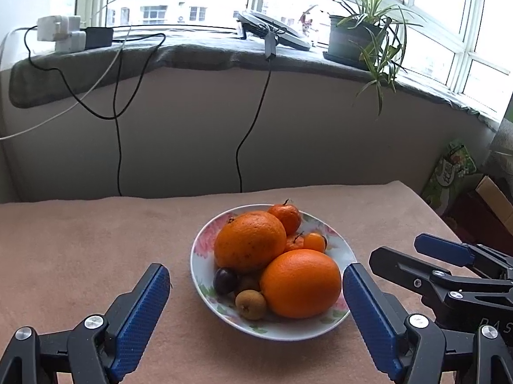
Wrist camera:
Quick check: how far is the pink towel at (42, 254) from the small brown fruit at (249, 303)? Round it. It comes to 10 inches.
Quick one: is the small brown fruit under 0.6 inches wide? Write 1 for yes and 0 for no. 0
Of the flowered white plate and the green bag, which lies nearer to the camera? That would be the flowered white plate.
The small brown fruit is how far from the camera? Round it. It's about 8 inches away.
closer to camera: the potted plant or the pink towel? Pretty sure it's the pink towel.
